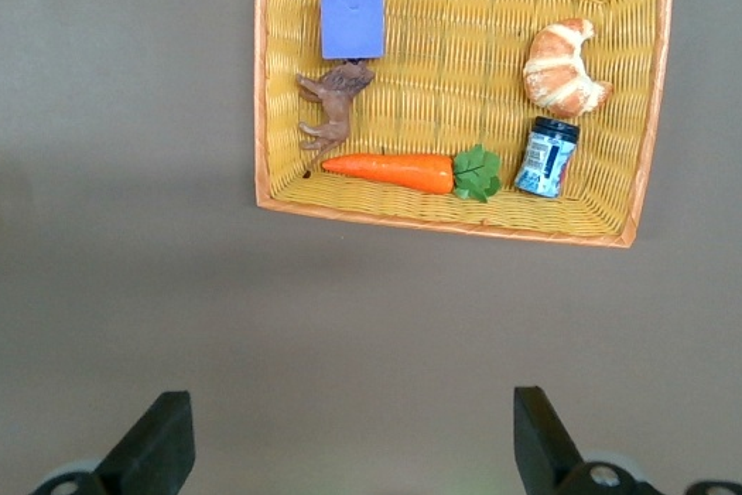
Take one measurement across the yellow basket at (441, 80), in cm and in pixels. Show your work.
Physical span ≈ 38.7 cm
Edges: (256, 63), (660, 100)
Apparent span = √((660 - 256)² + (100 - 63)²) = 406 px
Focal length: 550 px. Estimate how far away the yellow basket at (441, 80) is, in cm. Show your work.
Distance = focal length · physical span / apparent span = 550 · 38.7 / 406 = 52.4 cm
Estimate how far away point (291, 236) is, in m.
0.613
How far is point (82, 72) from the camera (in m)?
0.592
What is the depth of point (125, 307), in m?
0.637
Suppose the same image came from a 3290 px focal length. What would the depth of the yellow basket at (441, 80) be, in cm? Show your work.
Distance = focal length · physical span / apparent span = 3290 · 38.7 / 406 = 313.6 cm
